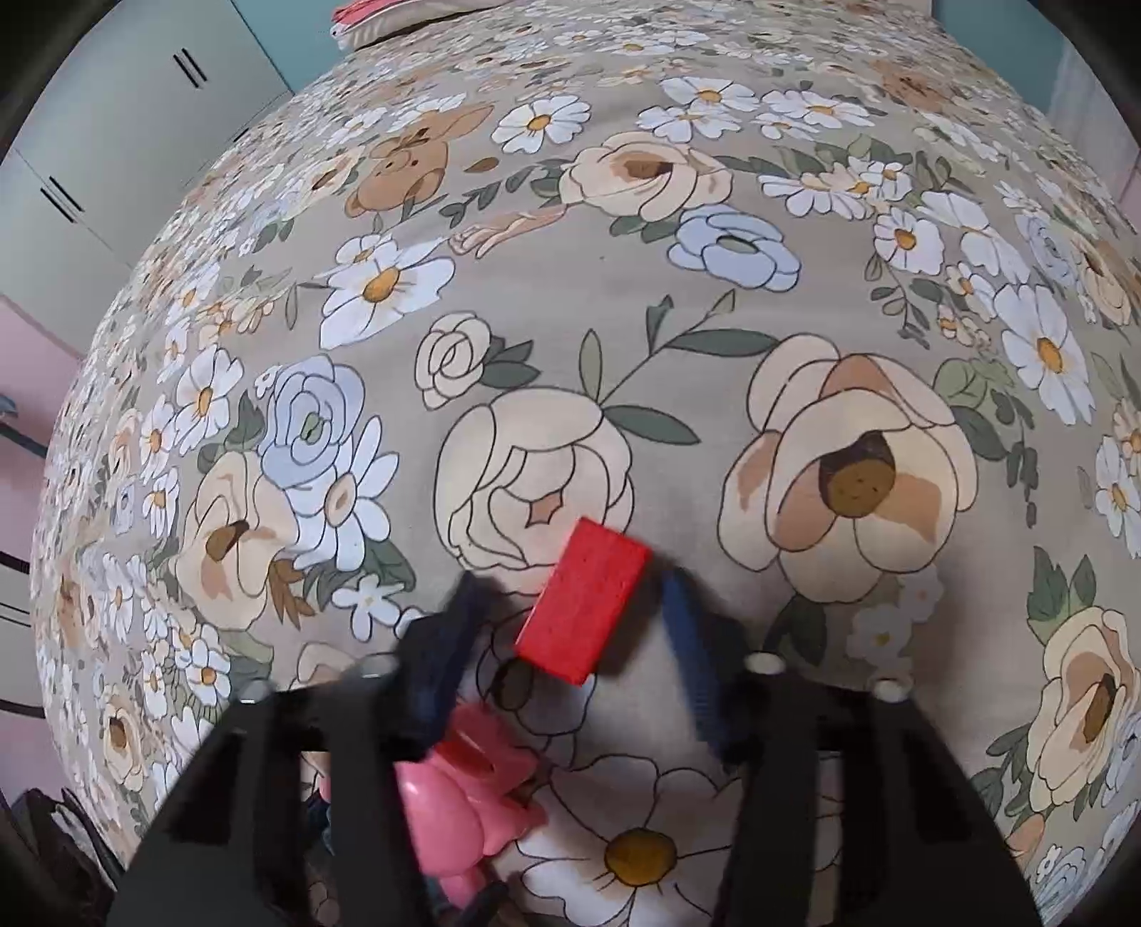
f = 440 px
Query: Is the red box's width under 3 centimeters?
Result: Yep
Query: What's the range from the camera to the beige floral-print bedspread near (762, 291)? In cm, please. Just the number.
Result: 13.6
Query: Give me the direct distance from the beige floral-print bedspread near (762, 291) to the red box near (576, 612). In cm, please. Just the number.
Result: 12.4
